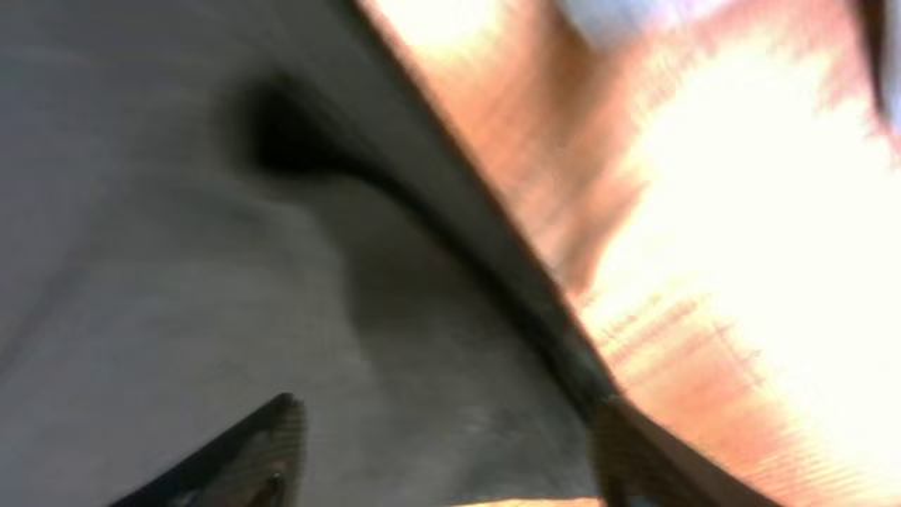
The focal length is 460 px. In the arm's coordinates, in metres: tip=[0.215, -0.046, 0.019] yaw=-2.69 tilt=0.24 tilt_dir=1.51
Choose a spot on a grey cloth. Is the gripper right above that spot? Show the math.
Grey cloth: at (207, 293)
Going straight down, the gripper lands at: (460, 322)
Offset right in the picture ≈ -0.071 m
Offset up in the picture ≈ 0.000 m
Picture right, in the arm's axes = (cos(yaw), sin(yaw)) = (cos(-2.69), sin(-2.69)) = (-0.900, -0.436)
Picture up, in the arm's axes = (-sin(yaw), cos(yaw)) = (0.436, -0.900)
Move = offset right × picture right + offset up × picture up = -0.071 × (-0.900, -0.436) + 0.000 × (0.436, -0.900) = (0.064, 0.031) m
Goal = tip + move = (0.215, -0.046) + (0.064, 0.031) = (0.279, -0.015) m
Length of the move = √(0.064² + 0.031²) = 0.071 m
Lined up (within 0.02 m)? 0.071 ≥ 0.02, so no
